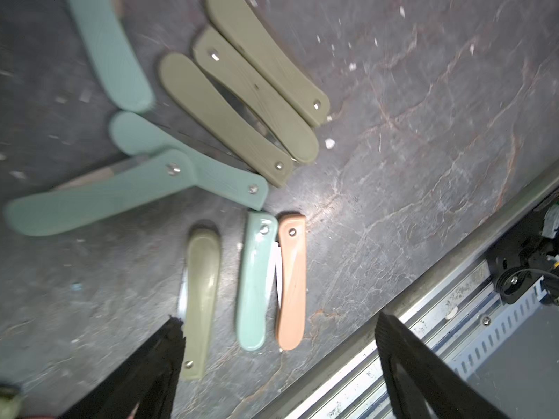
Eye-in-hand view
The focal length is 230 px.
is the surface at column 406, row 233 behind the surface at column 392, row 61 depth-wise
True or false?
True
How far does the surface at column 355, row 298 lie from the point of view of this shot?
Roughly 8.2 in
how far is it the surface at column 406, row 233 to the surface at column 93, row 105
Roughly 9.6 in
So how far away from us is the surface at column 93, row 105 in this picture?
Roughly 5.1 in
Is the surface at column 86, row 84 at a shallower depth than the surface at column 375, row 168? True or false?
True
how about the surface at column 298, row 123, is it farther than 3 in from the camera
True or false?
True
